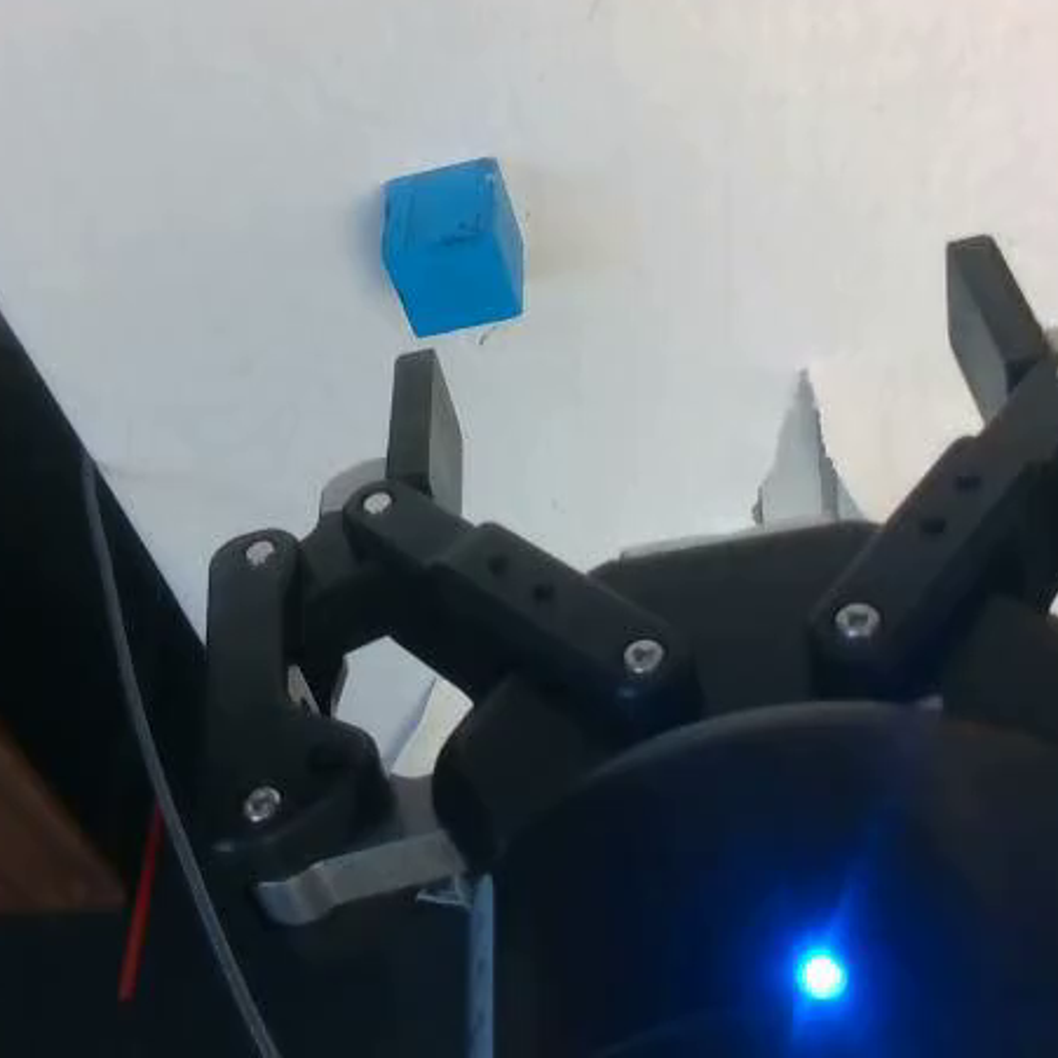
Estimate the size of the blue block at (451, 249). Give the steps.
Real size: about 6.7 cm
Opposite edges: (434, 170), (469, 326)
Size in pixels = sqrt((469 - 434)^2 + (326 - 170)^2) = 160 px
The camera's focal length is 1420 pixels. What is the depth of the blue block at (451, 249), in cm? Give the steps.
Depth = focal length * real size / size in pixels = 1420 * 6.7 / 160 = 59.5 cm
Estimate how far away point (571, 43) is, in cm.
56.6
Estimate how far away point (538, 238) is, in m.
0.637
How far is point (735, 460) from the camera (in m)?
0.737
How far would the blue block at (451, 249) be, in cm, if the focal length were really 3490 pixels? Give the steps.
Depth = focal length * real size / size in pixels = 3490 * 6.7 / 160 = 146.1 cm
